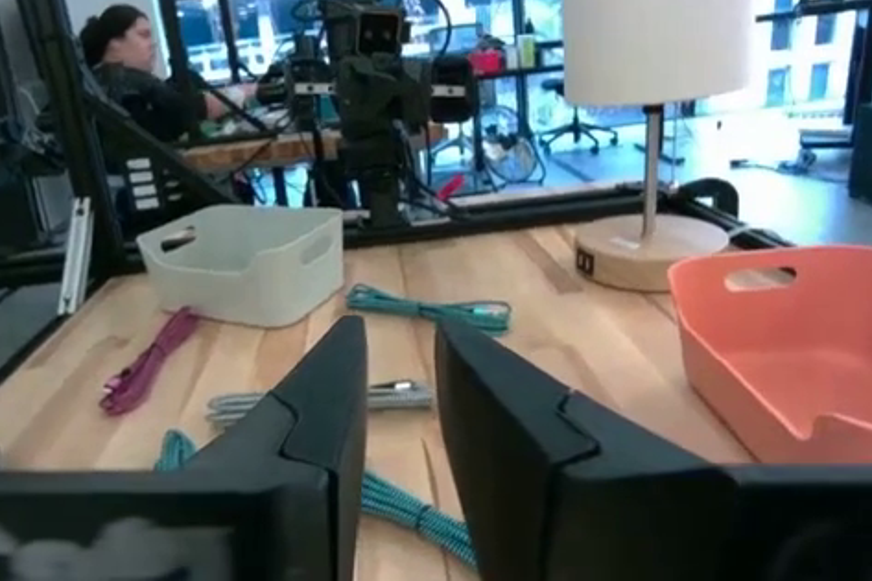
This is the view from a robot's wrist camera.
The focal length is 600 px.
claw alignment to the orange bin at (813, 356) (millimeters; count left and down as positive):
(-306, 160)
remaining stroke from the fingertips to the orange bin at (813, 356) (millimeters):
262
